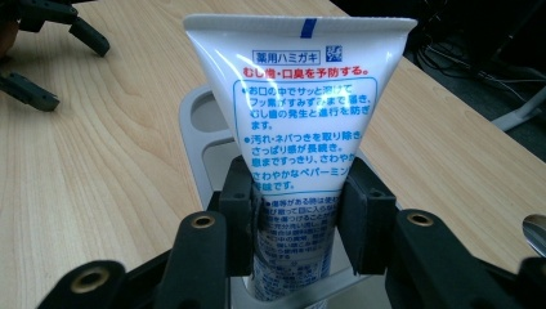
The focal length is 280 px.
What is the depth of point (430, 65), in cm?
155.7
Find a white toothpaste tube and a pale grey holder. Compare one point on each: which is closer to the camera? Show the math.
White toothpaste tube: at (303, 97), depth ≈ 7.7 cm
Pale grey holder: at (205, 119), depth ≈ 14.9 cm
Comparison: 7.7 < 14.9
Closer: white toothpaste tube
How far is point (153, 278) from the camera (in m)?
0.06
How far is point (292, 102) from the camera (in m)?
0.08
